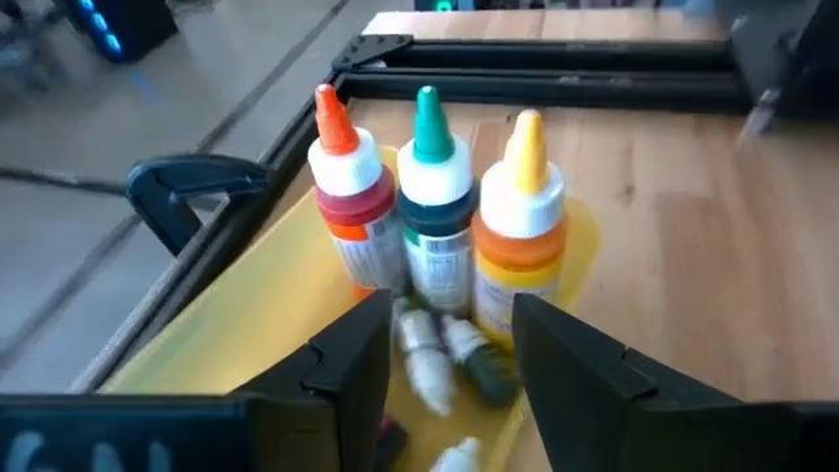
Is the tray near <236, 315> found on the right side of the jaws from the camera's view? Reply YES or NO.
NO.
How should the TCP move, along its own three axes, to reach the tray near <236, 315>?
9.3 cm to the left / 4.0 cm down / 6.8 cm forward.
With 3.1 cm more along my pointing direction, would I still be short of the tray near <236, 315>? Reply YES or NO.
YES.
